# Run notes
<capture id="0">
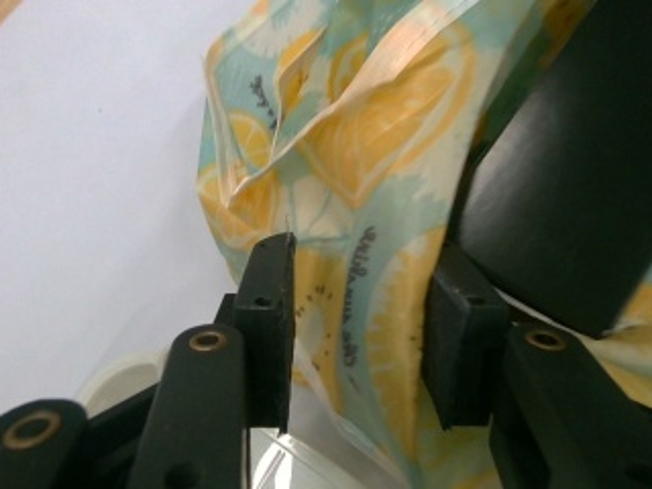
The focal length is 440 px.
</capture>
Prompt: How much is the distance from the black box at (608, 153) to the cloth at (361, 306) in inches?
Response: 3.2

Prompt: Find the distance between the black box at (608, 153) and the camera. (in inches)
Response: 4.6

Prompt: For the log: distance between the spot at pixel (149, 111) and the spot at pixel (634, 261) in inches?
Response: 8.3

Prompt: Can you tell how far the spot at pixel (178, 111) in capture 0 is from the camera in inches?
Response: 8.6

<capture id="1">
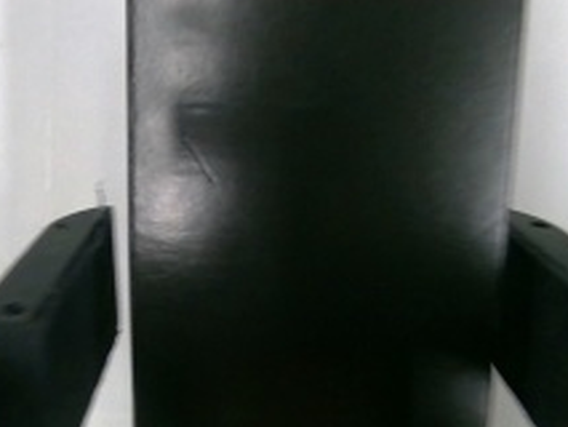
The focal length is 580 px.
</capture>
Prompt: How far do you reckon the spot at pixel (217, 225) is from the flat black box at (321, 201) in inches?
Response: 0.5

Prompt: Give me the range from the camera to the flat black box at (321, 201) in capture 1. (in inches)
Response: 3.0

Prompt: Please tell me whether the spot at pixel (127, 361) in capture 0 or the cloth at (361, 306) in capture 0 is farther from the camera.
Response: spot at pixel (127, 361) in capture 0

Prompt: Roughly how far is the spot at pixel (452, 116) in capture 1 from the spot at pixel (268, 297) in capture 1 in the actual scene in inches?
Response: 1.3

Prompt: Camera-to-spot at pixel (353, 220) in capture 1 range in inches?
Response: 3.0

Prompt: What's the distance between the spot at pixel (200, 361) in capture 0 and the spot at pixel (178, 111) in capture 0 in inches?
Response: 7.2

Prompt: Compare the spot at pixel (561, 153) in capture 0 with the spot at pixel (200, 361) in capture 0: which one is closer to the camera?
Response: spot at pixel (200, 361) in capture 0

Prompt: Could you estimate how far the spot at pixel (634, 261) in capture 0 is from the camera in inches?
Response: 4.2

